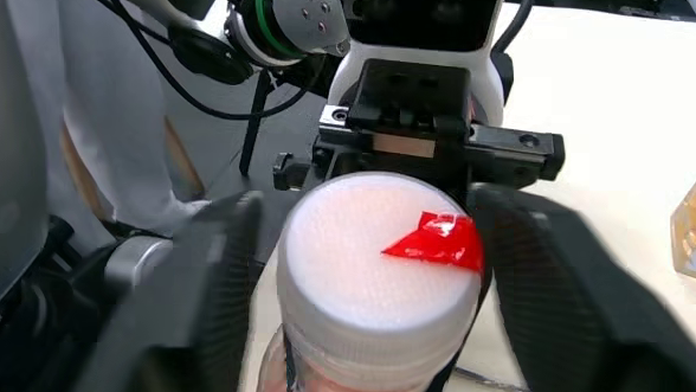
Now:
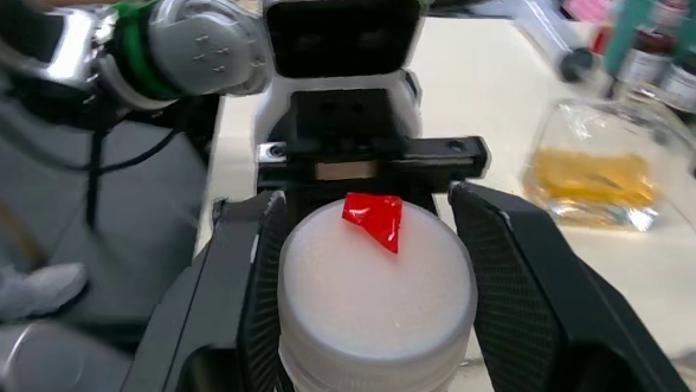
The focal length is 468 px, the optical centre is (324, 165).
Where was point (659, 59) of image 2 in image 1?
out of view
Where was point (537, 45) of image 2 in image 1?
out of view
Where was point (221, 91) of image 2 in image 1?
[337, 60]
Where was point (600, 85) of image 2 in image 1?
out of view
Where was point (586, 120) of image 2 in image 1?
out of view
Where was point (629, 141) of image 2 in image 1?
out of view
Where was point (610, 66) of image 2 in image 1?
out of view
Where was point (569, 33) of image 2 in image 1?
out of view
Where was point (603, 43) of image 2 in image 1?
out of view
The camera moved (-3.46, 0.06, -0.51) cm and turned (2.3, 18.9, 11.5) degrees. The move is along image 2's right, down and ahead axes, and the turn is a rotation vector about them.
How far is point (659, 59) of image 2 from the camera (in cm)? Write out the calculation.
Same point in image 1: out of view, so can't triangulate
Depth ≈ 43.7 cm
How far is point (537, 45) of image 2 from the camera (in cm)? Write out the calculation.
Same point in image 1: out of view, so can't triangulate
Depth ≈ 58.9 cm
